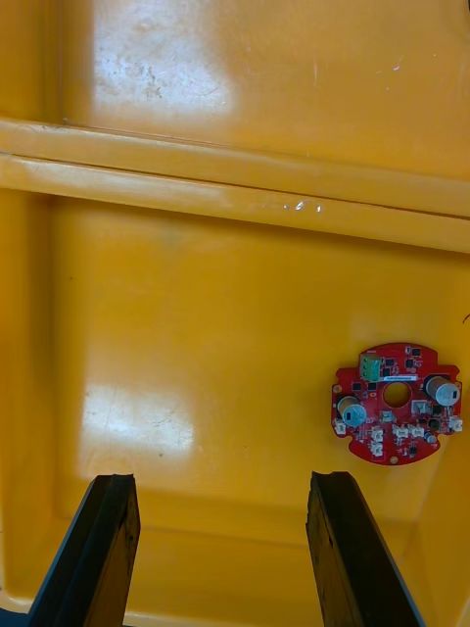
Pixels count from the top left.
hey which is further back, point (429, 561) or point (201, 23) point (429, 561)
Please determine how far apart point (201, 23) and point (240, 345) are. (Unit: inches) 8 in
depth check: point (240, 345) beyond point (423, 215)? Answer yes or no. yes
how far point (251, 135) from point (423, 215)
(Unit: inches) 4 in
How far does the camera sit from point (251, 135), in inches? 9 in
